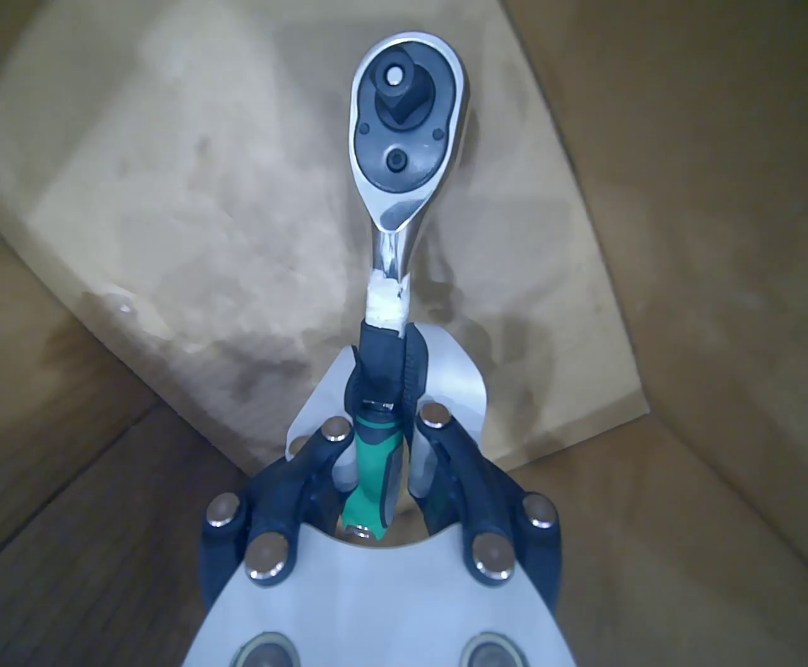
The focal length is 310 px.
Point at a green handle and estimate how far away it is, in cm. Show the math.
Pixel: (380, 436)
Edge pixels: (367, 528), (382, 409)
Apparent span = sqrt((382 - 367)^2 + (528 - 409)^2) = 120 px
Physical span: about 4.4 cm
Depth = focal length * physical span / apparent span = 310 * 4.4 / 120 = 11.4 cm
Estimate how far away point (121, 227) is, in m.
0.124
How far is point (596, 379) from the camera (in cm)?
14.8
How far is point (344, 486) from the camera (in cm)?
8.7
